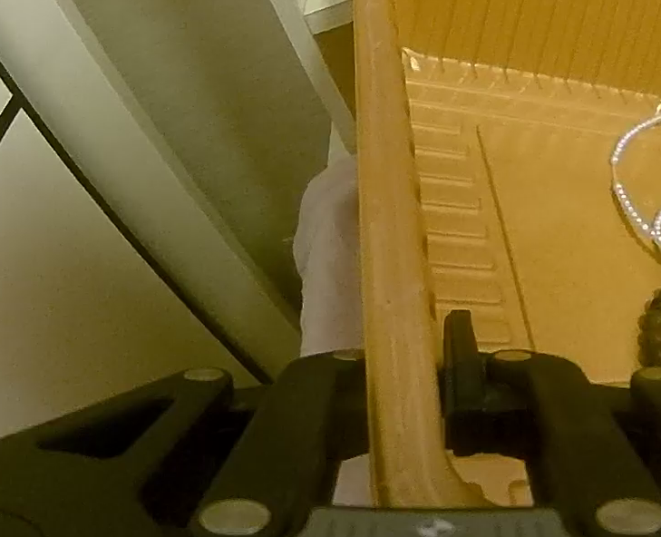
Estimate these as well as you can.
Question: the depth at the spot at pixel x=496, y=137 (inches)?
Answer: 10.4

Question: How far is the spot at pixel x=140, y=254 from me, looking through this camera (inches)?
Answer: 20.7

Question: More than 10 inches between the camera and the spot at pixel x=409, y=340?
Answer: no

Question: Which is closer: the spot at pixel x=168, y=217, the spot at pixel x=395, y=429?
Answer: spot at pixel x=395, y=429

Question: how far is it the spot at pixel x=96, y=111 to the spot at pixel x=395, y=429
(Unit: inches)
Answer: 15.1

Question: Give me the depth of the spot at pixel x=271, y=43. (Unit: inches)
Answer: 17.3

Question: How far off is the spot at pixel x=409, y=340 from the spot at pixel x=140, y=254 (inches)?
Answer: 17.3

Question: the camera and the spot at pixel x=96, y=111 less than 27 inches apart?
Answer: yes

